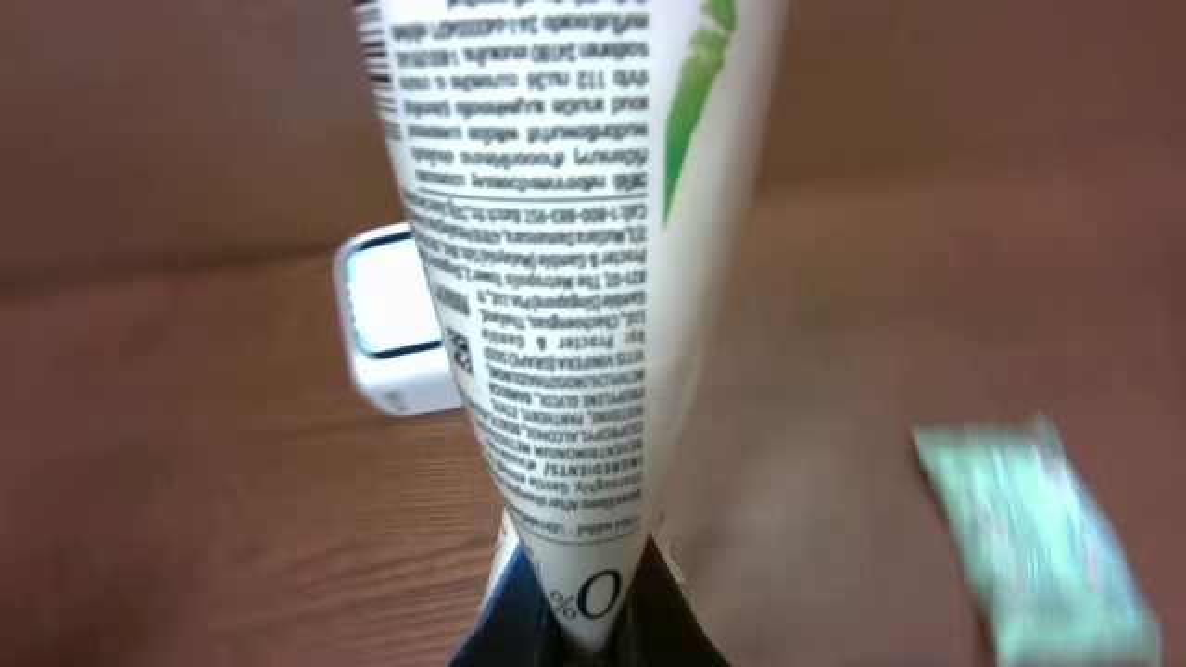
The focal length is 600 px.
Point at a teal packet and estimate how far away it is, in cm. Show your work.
Location: (1060, 603)
Edge pixels: (965, 573), (1106, 520)
Span in pixels = sqrt((1106 - 965)^2 + (573 - 520)^2) = 151 px
Real span ≈ 8.7 cm
Distance = focal length * real span / span in pixels = 600 * 8.7 / 151 = 34.6 cm
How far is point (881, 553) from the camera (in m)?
0.37
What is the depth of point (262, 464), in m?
0.47
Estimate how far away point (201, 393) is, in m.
0.51
